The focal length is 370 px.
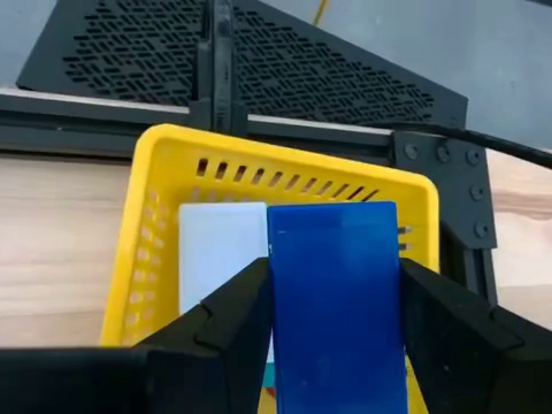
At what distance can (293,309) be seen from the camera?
10.0 centimetres

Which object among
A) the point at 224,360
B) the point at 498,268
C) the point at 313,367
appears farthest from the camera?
the point at 498,268

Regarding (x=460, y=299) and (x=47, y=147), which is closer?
(x=460, y=299)

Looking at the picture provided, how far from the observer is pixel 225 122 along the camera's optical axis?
0.522 feet

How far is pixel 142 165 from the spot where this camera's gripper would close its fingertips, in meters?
0.068

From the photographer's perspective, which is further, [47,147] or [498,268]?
[498,268]

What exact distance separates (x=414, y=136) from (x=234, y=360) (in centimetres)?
16.2

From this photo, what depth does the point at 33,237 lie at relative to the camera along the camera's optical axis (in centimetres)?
15.8

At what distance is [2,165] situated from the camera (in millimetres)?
160

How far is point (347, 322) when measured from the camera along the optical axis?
0.325ft

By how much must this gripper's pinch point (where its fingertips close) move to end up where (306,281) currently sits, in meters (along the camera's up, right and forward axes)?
(0.000, -0.008, -0.008)

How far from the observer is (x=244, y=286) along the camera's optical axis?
0.277ft

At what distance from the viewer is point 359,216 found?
0.101 metres

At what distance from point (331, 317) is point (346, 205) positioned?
1.20 inches

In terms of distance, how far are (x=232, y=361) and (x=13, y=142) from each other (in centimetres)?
13.6

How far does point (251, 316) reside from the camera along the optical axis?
0.251 ft

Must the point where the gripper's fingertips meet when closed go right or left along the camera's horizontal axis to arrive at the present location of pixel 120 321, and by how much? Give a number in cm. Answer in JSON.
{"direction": "left", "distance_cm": 6.2}

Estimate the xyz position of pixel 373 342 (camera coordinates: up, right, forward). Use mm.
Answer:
(-36, 26, 98)

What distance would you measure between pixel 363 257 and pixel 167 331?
0.054 m

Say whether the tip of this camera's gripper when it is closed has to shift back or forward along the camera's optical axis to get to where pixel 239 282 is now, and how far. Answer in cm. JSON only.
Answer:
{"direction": "back", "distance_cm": 2.0}

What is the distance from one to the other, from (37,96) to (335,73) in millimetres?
412

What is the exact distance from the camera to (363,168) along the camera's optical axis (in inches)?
5.71

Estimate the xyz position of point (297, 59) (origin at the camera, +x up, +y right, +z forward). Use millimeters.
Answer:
(194, 29, 496)

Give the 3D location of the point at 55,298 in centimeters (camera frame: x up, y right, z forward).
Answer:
(-3.7, -8.9, 15.6)

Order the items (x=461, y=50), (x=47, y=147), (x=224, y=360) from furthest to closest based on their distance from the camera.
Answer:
(x=461, y=50), (x=47, y=147), (x=224, y=360)

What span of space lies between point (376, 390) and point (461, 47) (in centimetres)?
123.1

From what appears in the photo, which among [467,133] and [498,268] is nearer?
[467,133]
